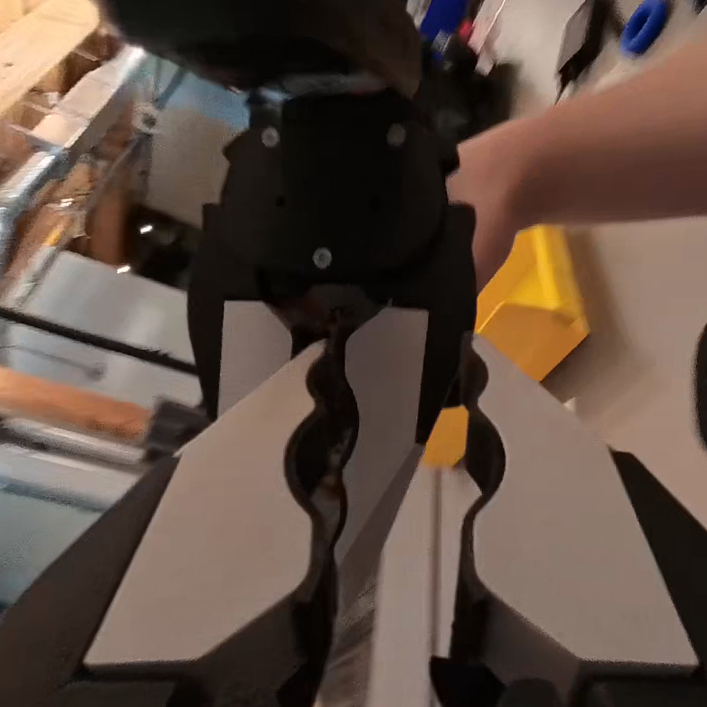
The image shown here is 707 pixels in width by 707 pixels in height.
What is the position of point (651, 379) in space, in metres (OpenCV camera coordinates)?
(0.237, 0.022, 0.412)

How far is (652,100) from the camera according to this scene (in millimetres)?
228

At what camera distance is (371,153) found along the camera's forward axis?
172 millimetres

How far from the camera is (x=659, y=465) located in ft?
1.23

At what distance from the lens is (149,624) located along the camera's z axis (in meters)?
0.07

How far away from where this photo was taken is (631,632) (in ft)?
0.20

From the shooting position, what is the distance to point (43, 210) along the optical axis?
17.300 feet

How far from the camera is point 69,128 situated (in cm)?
486.4

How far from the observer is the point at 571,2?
933mm

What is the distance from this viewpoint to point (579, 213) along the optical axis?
246 mm
